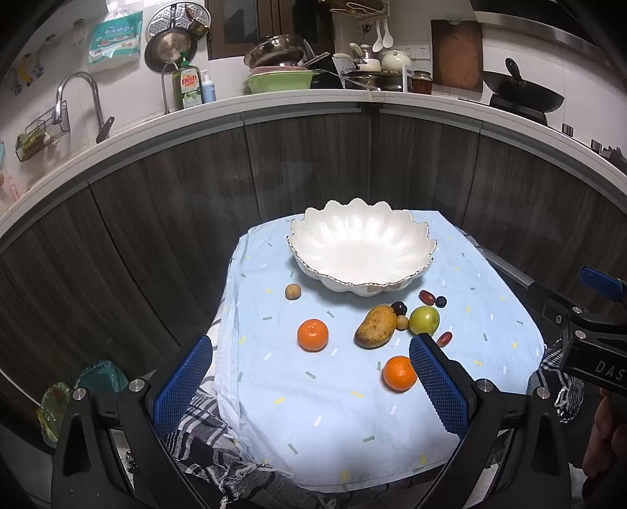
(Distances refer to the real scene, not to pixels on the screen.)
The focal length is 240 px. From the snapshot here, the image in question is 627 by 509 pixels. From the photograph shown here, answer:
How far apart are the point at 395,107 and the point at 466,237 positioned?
1.450ft

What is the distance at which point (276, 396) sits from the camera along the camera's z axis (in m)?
0.277

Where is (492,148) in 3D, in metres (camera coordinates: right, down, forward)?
(0.448, -0.289, 0.414)

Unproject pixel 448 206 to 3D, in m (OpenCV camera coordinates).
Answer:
(0.406, -0.176, 0.612)

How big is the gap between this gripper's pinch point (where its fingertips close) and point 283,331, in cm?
24.3

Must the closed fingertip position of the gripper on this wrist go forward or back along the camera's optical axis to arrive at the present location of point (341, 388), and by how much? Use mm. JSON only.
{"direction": "forward", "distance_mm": 152}

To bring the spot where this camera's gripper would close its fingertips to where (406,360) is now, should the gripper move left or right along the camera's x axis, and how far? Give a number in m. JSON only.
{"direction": "right", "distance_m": 0.121}

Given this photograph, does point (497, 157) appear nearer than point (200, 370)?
No

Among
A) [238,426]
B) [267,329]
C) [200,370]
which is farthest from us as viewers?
[267,329]

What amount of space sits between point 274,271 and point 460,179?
54.8 centimetres

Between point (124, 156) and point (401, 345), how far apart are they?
641 mm

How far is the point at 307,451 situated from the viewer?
21.8cm

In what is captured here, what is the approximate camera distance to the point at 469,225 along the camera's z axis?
57.4cm

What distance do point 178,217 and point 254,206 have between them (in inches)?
8.25

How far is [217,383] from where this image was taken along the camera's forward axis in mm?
282

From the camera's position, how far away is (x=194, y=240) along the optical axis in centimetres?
57.6

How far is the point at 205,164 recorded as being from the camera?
1.618ft

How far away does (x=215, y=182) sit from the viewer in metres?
0.532

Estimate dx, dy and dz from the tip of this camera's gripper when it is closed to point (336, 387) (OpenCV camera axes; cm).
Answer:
(3.4, 12.3, 15.4)

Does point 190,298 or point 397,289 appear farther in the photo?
point 190,298

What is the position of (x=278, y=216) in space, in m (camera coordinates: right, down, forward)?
(-0.094, -0.147, 0.698)

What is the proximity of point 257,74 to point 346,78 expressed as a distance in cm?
57.8

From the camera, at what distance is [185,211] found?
0.524 metres

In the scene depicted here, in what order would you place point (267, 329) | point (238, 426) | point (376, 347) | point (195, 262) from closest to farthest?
point (238, 426) → point (376, 347) → point (267, 329) → point (195, 262)

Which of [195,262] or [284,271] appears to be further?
[195,262]

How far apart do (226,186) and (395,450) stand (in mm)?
625

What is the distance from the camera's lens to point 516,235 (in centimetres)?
45.1
